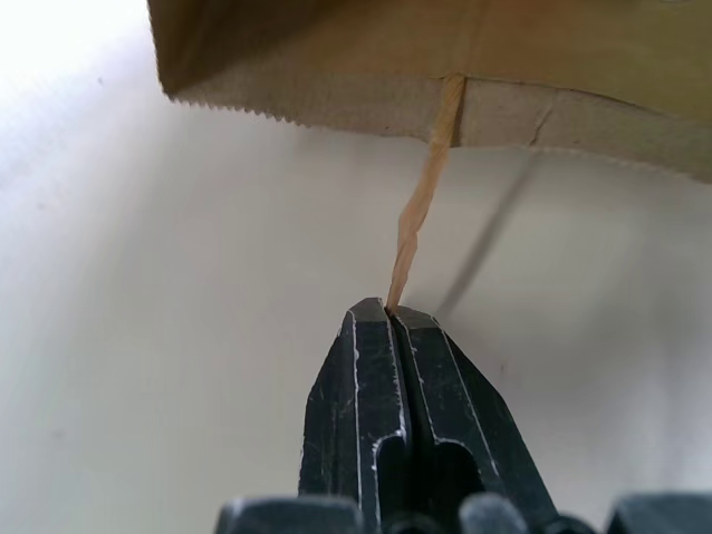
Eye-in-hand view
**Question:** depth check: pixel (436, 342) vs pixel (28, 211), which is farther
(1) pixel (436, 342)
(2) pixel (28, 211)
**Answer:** 2

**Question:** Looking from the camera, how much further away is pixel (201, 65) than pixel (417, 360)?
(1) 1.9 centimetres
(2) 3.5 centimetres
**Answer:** 2

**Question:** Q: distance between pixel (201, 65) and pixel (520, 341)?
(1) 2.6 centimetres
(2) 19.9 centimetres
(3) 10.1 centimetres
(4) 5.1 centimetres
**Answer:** 3

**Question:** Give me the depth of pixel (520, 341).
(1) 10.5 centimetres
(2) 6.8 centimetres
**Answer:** 1

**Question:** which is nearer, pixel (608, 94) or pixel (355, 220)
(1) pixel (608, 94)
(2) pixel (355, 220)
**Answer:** 1

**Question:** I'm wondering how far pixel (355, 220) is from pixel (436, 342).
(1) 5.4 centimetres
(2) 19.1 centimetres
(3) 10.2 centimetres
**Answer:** 1

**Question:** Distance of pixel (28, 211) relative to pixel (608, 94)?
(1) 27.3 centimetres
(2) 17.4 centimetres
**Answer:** 2

